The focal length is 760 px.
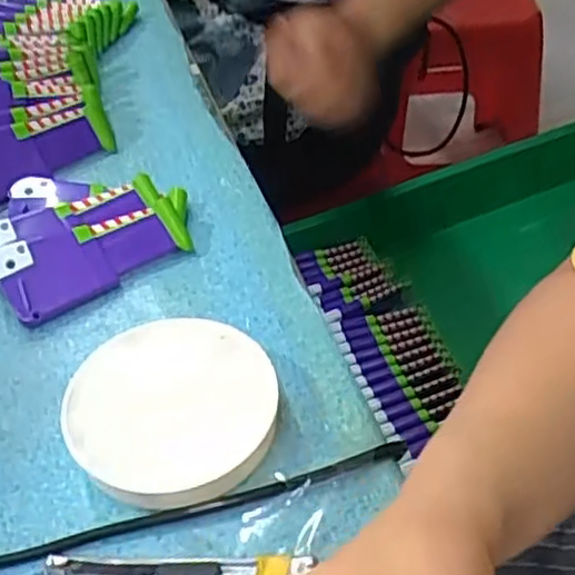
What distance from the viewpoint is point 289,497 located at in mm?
362

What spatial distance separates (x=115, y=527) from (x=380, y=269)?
535 millimetres

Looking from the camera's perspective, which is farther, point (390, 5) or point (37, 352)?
point (390, 5)

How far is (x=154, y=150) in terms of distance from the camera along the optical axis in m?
0.579

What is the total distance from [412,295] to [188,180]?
34.9 cm

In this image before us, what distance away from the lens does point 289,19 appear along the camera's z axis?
622 mm

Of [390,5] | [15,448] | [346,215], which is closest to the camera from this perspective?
[15,448]

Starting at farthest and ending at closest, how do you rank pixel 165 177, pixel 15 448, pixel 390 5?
pixel 390 5 → pixel 165 177 → pixel 15 448

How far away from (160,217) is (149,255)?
0.027m

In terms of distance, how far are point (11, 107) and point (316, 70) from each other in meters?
0.236

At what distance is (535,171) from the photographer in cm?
92.6

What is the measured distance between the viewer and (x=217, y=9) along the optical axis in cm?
80.0

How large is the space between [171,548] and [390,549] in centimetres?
14.9

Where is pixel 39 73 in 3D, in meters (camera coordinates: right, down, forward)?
(-0.194, -0.167, 0.593)

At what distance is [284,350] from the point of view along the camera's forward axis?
1.424ft

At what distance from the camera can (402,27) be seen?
0.680 m

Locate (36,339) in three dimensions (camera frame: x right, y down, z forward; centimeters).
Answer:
(-15.0, 3.1, 45.1)

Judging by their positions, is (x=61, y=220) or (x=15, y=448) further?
(x=61, y=220)

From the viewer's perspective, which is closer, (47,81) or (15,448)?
(15,448)

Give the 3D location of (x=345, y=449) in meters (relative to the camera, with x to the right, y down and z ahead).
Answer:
(0.029, 0.083, 0.386)

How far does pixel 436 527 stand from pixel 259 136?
616 mm

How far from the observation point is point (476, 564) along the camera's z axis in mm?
245

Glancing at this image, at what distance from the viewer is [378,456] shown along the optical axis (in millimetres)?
382
